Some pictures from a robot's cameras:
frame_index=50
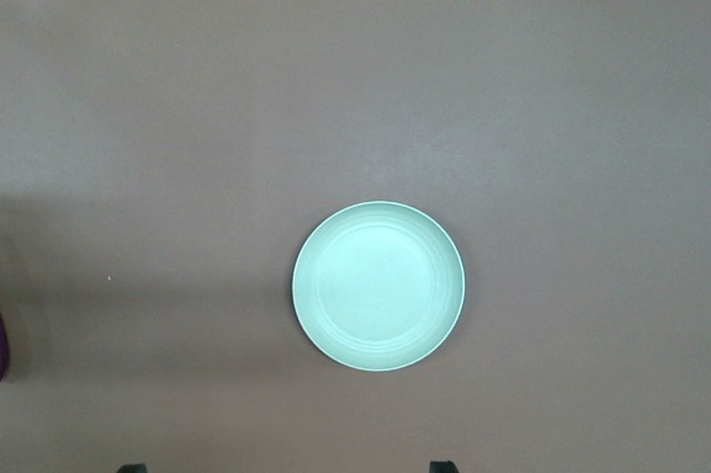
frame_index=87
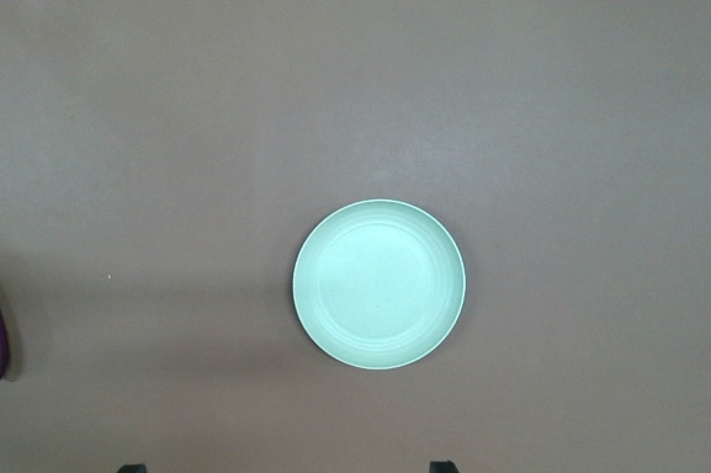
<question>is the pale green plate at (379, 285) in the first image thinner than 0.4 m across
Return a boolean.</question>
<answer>true</answer>
